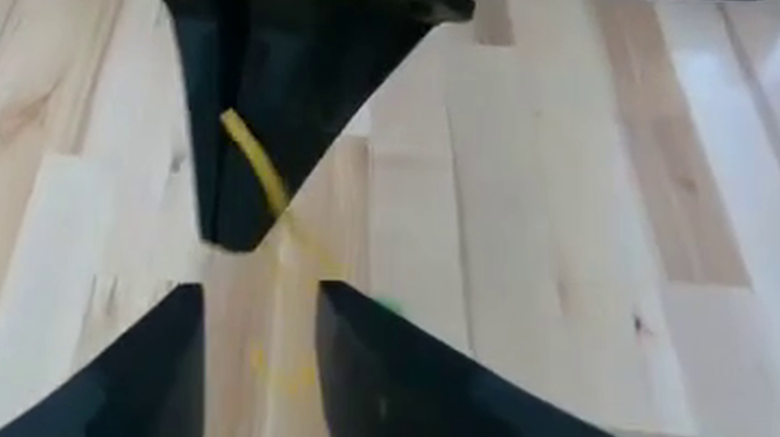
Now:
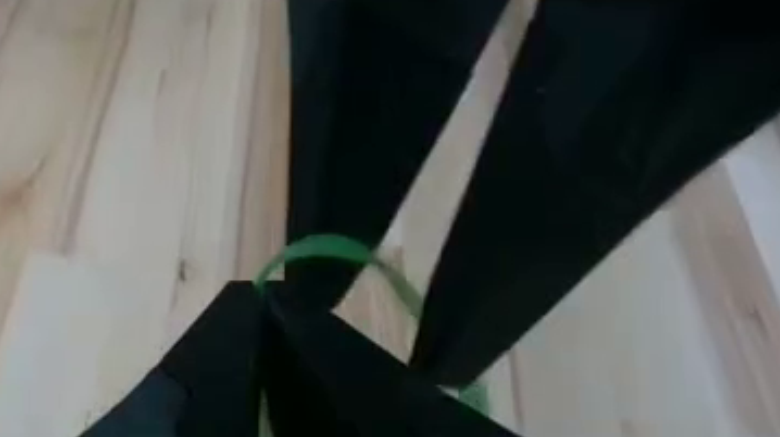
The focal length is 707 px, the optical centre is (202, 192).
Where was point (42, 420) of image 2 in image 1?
[57, 285]
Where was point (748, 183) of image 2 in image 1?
[693, 75]
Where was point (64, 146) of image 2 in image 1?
[74, 69]
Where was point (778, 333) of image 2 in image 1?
[708, 198]
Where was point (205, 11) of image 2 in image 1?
out of view
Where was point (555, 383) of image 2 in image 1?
[498, 243]
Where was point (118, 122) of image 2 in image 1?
[121, 48]
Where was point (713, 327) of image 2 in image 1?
[648, 195]
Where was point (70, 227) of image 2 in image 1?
[80, 133]
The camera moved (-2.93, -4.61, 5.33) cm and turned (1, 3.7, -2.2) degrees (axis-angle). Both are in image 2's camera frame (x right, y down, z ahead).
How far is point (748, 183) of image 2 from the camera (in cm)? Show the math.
Same point in image 1: (693, 75)
Lens distortion: too large to triangulate
Depth by eye ≈ 37.2 cm
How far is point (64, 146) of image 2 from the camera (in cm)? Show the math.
Same point in image 1: (74, 69)
Lens distortion: small
Corrected for the turn = (74, 69) rotated by (-1, -3.7, 2.2) degrees = (31, 74)
Disparity in y = 74 − 146 = -72 px
Pixels from centre = 74 − 192 = -118 px
Depth = (focal length × move down − pixels from centre × move ahead) / disparity = (707 × (-4.61) − (-118) × 5.33) / (-72) = (-3259.27 − (-628.94)) / (-72) = -2630.33 / (-72) = 36.5 cm
